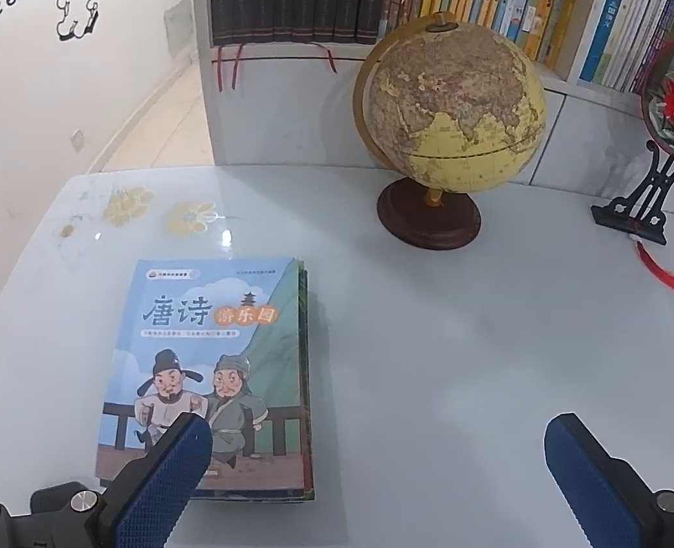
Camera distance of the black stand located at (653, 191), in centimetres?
roughly 46.7 cm
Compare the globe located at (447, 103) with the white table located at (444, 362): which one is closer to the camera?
the globe
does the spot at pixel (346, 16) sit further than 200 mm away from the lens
yes
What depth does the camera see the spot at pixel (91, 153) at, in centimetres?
roughly 171.5 cm
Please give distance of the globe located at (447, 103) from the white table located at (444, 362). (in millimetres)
roughly 246 mm
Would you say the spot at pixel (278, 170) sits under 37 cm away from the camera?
no
